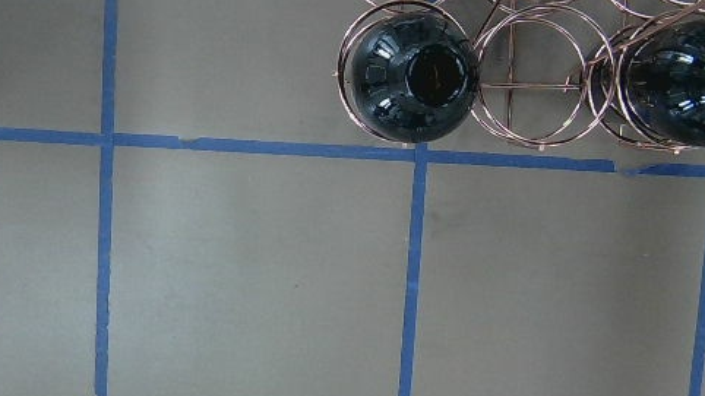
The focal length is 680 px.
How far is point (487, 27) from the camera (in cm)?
51.8
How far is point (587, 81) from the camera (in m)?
0.471
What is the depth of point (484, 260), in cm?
53.5
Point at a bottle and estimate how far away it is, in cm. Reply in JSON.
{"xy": [414, 63], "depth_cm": 27.0}
